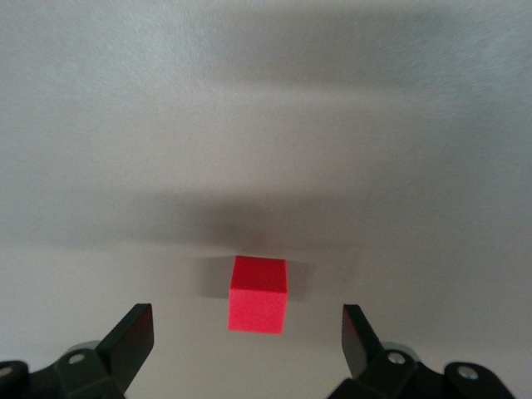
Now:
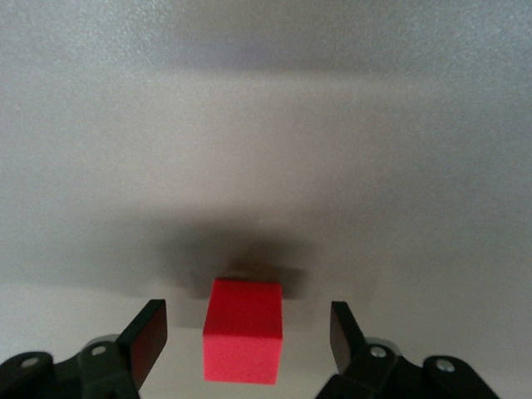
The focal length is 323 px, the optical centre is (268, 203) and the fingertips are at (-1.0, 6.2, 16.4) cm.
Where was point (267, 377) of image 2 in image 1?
[275, 327]
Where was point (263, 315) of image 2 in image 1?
[271, 278]
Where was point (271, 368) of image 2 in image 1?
[278, 319]
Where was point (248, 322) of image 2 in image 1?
[260, 282]
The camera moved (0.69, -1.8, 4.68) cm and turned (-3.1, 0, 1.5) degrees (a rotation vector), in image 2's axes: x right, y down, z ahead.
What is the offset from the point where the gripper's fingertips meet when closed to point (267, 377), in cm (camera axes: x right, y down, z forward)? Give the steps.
Match in image 1: (275, 327)
Lens distortion: small
Without the rotation = (275, 327) rotated by (3.1, 0, -1.5) degrees = (278, 307)
Parallax in y = 307 − 377 = -70 px
Pixels from centre = 307 − 203 = 104 px
Depth = (focal length × move down − pixels from centre × move ahead) ÷ parallax = (323 × (-1.8) − 104 × 4.68) ÷ (-70) = (-581.4 − 486.72) ÷ (-70) = -1068.12 ÷ (-70) = 15.3 cm
Right of the camera ≈ -0.1 cm
Down from the camera ≈ 8.4 cm
Offset = (right, down, depth) − fingertips = (-0.1, 8.4, 15.3) − (-1.0, 6.2, 16.4) = (0.9, 2.2, -1.1) cm
Is that point where the fingertips would close? no
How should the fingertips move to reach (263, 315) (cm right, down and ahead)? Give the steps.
Match in image 1: (271, 278)
Lens distortion: small
Without the rotation = (271, 278) rotated by (3.1, 0, -1.5) degrees = (273, 260)
Parallax in y = 260 − 315 = -55 px
Pixels from centre = 260 − 203 = 57 px
Depth = (focal length × move down − pixels from centre × move ahead) ÷ parallax = (323 × (-1.8) − 57 × 4.68) ÷ (-55) = (-581.4 − 266.76) ÷ (-55) = -848.16 ÷ (-55) = 15.4 cm
Right of the camera = (x − centre x) × depth ÷ focal length = (263 − 268) × 15.4 ÷ 323 = -0.2 cm
Down from the camera = (y − centre y) × depth ÷ focal length = (315 − 203) × 15.4 ÷ 323 = 5.3 cm
Offset = (right, down, depth) − fingertips = (-0.2, 5.3, 15.4) − (-1.0, 6.2, 16.4) = (0.8, -0.9, -1.0) cm
Is that point where the fingertips would close? yes
